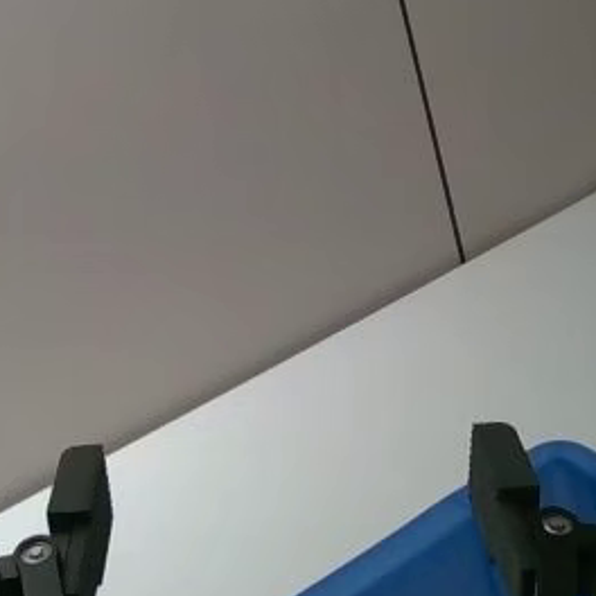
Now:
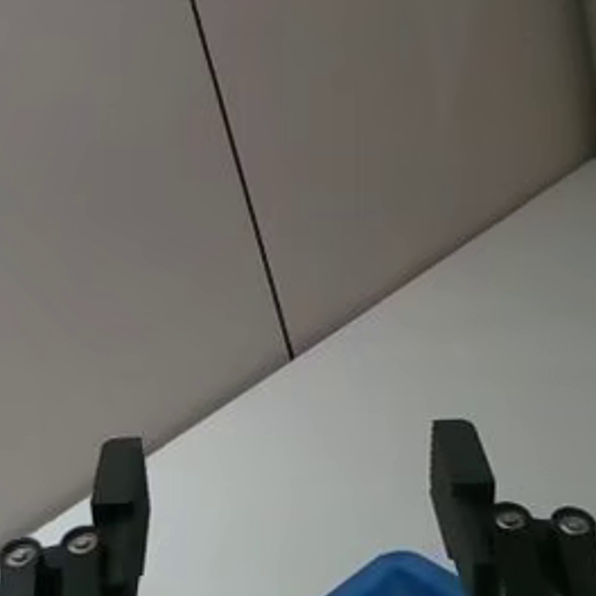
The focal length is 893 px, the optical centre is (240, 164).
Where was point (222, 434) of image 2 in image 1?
[387, 331]
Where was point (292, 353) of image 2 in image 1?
[462, 257]
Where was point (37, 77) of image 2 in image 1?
out of view
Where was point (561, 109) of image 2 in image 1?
out of view
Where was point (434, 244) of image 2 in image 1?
out of view
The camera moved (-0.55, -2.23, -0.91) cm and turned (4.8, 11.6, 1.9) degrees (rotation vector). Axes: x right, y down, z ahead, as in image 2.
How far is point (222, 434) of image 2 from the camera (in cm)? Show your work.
Match in image 1: (387, 331)
Lens distortion: small
With the camera's turn undone = (387, 331) rotated by (-4.8, -11.6, -1.9) degrees = (213, 405)
Shift in y = 405 - 434 = -29 px
Pixels from centre = 405 - 164 = 241 px
Depth = (focal length * move down - pixels from centre * move ahead) / shift = (893 * (-2.23) - 241 * (-0.91)) / (-29) = (-1991.39 - (-219.31)) / (-29) = -1772.08 / (-29) = 61.1 cm
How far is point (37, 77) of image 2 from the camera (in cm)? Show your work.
Match in image 1: out of view, so can't triangulate
Depth by eye ≈ 54.0 cm
